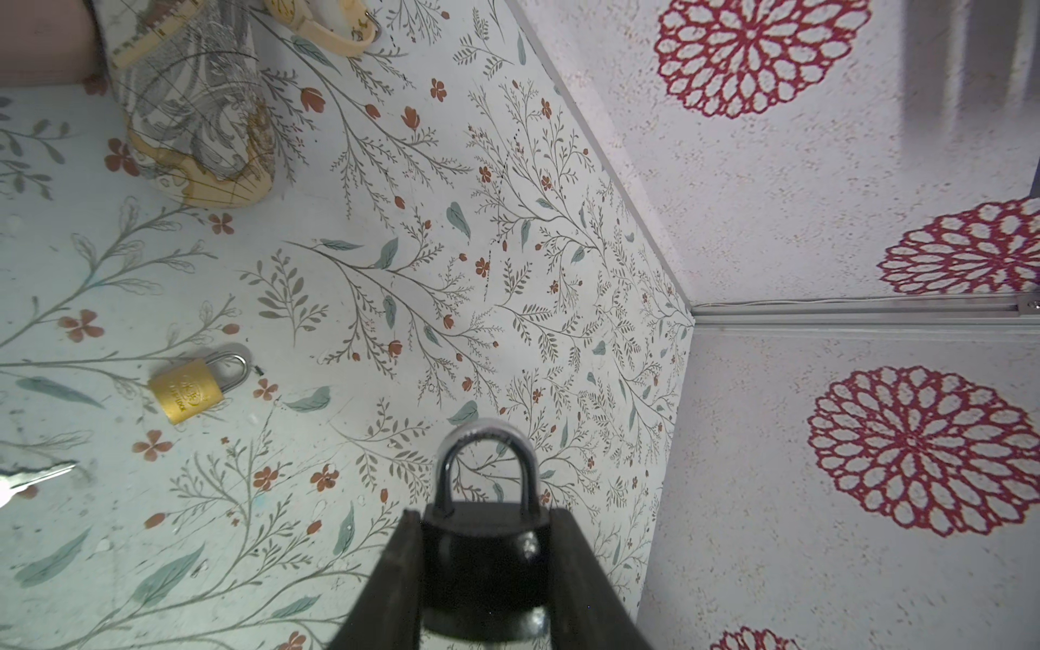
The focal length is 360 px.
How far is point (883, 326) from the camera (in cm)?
54.9
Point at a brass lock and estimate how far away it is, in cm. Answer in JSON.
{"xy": [186, 389], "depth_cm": 18.8}
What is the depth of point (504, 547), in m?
0.081
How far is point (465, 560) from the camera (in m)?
0.081
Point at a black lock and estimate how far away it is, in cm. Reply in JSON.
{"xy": [485, 543], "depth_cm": 8.1}
